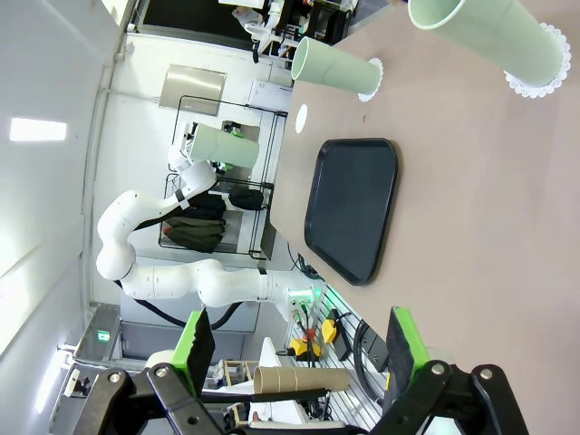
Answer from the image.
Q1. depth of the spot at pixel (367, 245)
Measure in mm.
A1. 567 millimetres

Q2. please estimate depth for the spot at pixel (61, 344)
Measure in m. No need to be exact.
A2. 3.08 metres

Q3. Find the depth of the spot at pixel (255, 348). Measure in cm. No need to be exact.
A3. 446 centimetres

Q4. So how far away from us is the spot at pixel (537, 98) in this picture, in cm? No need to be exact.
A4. 26 centimetres

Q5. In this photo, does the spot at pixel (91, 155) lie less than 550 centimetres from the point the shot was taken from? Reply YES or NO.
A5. YES

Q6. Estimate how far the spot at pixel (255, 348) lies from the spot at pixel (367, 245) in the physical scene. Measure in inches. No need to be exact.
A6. 169 inches

